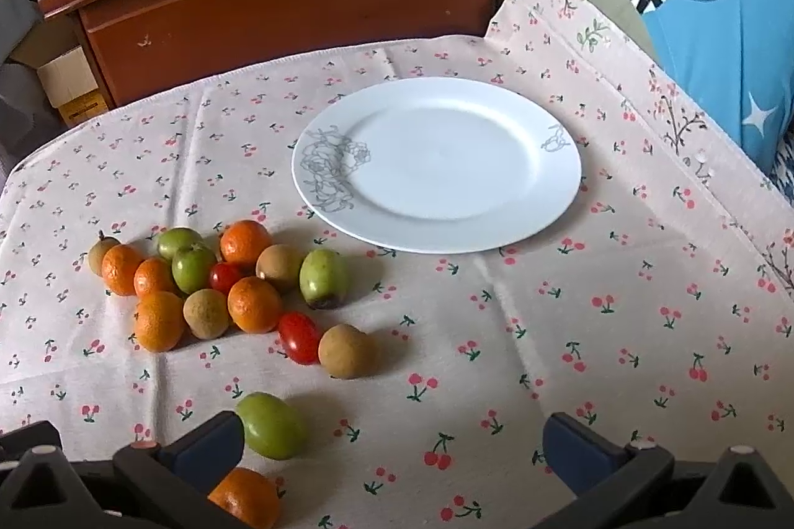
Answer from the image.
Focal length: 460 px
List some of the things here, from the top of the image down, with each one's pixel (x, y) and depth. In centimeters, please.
brown cardboard box: [51, 48]; 48.2 cm
white plate: [423, 165]; 31.9 cm
orange tangerine: [242, 244]; 25.9 cm
orange tangerine: [120, 265]; 25.5 cm
orange tangerine: [153, 274]; 25.2 cm
red cherry tomato: [223, 276]; 24.9 cm
orange tangerine: [255, 306]; 23.5 cm
orange tangerine: [160, 324]; 23.2 cm
red cherry tomato: [299, 337]; 23.1 cm

